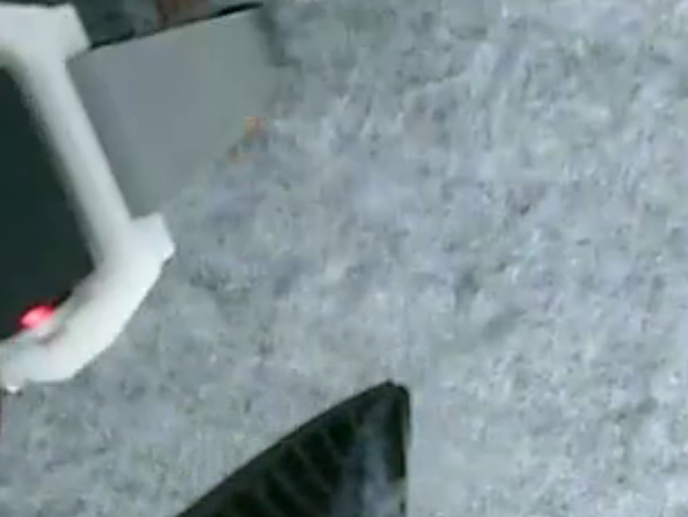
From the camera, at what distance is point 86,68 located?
0.143 m

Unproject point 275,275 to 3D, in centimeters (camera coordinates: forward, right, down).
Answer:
(23.7, -1.5, 0.4)

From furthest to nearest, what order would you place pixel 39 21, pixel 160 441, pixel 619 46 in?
pixel 160 441 → pixel 619 46 → pixel 39 21

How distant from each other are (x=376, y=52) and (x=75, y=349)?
109 millimetres

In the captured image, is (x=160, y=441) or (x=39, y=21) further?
(x=160, y=441)

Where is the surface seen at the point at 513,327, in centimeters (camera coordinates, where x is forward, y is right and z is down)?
(23.2, 3.9, 1.6)

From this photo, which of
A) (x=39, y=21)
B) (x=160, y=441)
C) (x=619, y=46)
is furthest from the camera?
(x=160, y=441)

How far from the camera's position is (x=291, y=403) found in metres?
0.242

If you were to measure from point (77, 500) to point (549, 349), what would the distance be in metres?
0.116

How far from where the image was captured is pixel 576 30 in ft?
0.726

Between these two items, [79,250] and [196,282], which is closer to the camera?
[79,250]

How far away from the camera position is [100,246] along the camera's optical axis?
0.147m

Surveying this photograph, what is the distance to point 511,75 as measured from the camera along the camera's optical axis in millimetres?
224

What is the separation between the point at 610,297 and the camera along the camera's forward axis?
229 mm

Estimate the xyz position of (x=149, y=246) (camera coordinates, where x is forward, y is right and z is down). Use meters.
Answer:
(0.152, -0.028, -0.002)

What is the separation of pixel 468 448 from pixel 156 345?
7.6 cm

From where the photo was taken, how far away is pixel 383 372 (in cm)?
23.8

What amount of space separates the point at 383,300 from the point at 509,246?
0.032 metres

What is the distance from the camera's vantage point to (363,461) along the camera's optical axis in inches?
4.51

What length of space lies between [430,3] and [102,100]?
101mm

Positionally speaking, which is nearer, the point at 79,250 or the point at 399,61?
the point at 79,250

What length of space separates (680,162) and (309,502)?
0.148m

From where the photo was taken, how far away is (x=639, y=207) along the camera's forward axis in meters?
0.225
